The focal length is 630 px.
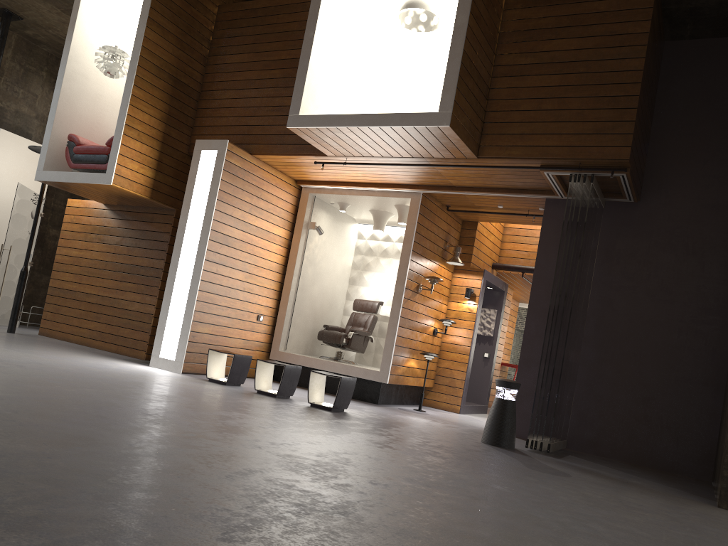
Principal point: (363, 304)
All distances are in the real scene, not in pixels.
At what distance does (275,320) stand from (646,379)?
5209 millimetres

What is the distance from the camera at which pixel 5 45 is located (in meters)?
10.4

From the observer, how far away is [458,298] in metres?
10.1

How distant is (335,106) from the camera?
779 centimetres

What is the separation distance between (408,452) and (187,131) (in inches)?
248

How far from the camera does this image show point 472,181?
315 inches

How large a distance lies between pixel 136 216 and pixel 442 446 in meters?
6.20

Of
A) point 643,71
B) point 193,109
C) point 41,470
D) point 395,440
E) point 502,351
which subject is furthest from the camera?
point 502,351

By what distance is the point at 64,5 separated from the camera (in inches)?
381

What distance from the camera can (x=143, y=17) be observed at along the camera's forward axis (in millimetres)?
8310

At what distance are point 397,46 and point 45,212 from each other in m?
7.55

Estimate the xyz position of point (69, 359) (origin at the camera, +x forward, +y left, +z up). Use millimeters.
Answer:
(7259, 3397, -633)

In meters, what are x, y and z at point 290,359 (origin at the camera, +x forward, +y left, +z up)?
(9.35, 1.09, -0.82)

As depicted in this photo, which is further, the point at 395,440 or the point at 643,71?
the point at 643,71

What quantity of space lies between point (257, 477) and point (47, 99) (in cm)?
1116

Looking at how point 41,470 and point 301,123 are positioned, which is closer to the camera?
point 41,470

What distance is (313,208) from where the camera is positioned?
9.80 meters

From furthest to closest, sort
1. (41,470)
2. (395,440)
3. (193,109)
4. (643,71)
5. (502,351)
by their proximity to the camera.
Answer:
1. (502,351)
2. (193,109)
3. (643,71)
4. (395,440)
5. (41,470)

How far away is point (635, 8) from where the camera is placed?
6.50 metres

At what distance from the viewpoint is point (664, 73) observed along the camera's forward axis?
7631 mm

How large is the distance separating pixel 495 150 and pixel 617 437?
11.7 feet

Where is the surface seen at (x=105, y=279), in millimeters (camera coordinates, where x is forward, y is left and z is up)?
(9664, 3966, 390)

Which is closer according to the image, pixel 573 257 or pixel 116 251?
pixel 573 257
